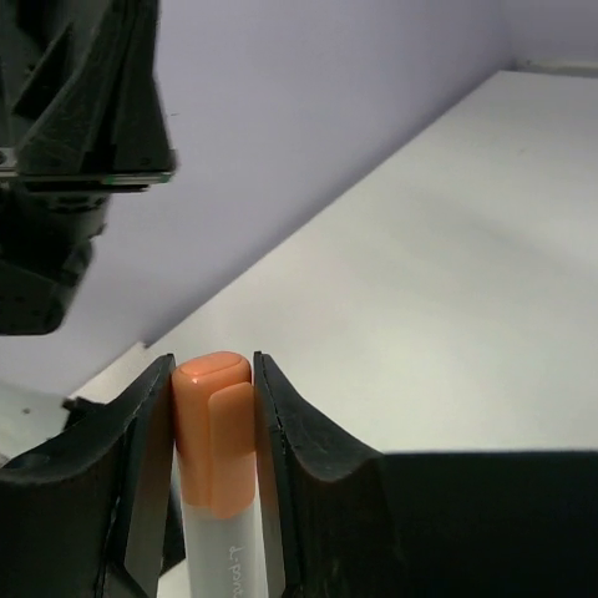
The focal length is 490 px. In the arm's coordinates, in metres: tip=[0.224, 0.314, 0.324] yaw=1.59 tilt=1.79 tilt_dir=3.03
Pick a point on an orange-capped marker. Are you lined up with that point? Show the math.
Orange-capped marker: pixel (212, 389)
Going straight down, the gripper lands: below the picture
Error right in the picture ≈ 0.002 m
Error up in the picture ≈ -0.015 m (as if seen from straight overhead; perspective puts the point's pixel above the landing spot)
Picture right, in the arm's axes = (cos(yaw), sin(yaw)) = (cos(1.59), sin(1.59)) = (-0.019, 1.000)
Picture up, in the arm's axes = (-sin(yaw), cos(yaw)) = (-1.000, -0.019)
Move = error right × picture right + error up × picture up = 0.002 × (-0.019, 1.000) + (-0.015) × (-1.000, -0.019) = (0.015, 0.002) m
New position = tip + move = (0.224, 0.314) + (0.015, 0.002) = (0.239, 0.316) m
Length of the move = √(0.015² + 0.002²) = 0.015 m
Lined up (within 0.02 m)? 0.015 < 0.02, so yes
